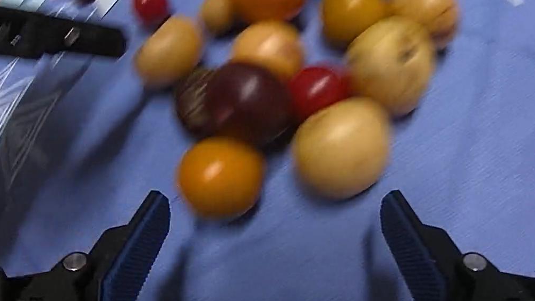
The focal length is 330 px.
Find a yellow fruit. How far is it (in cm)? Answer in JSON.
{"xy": [341, 148], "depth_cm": 12.9}
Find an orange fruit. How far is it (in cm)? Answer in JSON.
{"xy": [221, 176], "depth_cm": 13.2}
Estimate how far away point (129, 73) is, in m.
0.212
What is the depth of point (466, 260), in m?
0.070
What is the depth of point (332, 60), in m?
0.186
